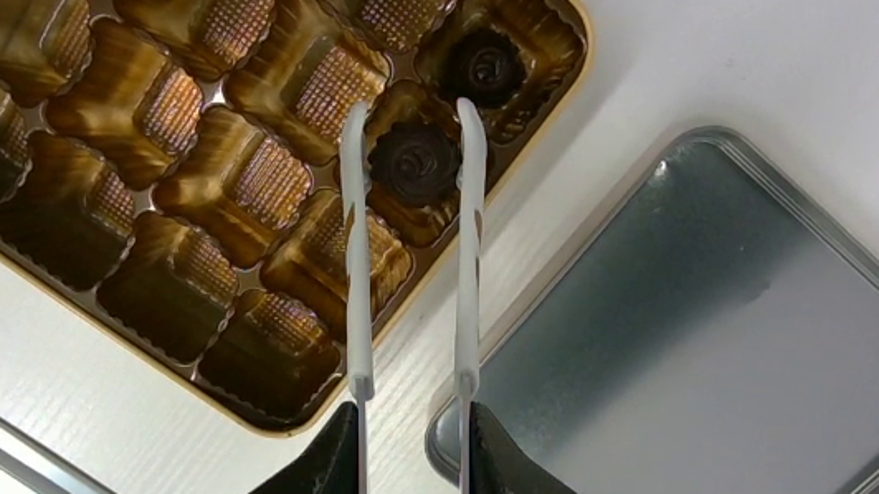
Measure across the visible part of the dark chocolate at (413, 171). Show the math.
True size: about 2.6 cm
Endpoints: (413, 123), (413, 207)
Apparent size = 207 - 123 = 84 px
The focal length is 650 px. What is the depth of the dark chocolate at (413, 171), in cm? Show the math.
Depth = focal length * true size / apparent size = 650 * 2.6 / 84 = 20.1 cm
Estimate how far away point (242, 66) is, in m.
0.21
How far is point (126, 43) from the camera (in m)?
0.22
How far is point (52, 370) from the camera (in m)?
0.29
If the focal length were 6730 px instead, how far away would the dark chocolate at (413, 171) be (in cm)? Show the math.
Depth = focal length * true size / apparent size = 6730 * 2.6 / 84 = 208.3 cm
